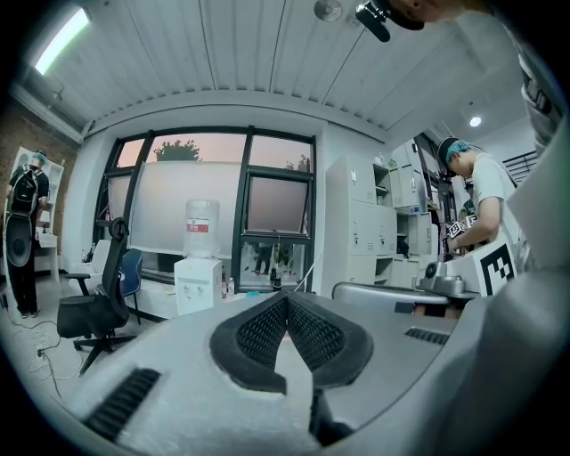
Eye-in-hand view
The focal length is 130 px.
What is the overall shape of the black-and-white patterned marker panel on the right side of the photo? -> Roughly square
Can you measure the dispenser near column 196, row 286 to the spot at column 204, row 170, in m? Round it. Answer in JSON. -> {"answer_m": 1.5}
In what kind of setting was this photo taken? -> It was taken indoors, in a room that resembles an office or a workshop.
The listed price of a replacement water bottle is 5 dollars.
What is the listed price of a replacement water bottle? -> The listed price of a replacement water bottle is 5 dollars.
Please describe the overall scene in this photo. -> A wide-angle view shows an indoor workspace with large dark-framed windows, a water cooler, a black office chair and pale lockers. One person stands at the far left wearing something dark on the back, while another in a white shirt looks down at equipment on the right. A grey device with black textured gripper jaws fills the foreground.
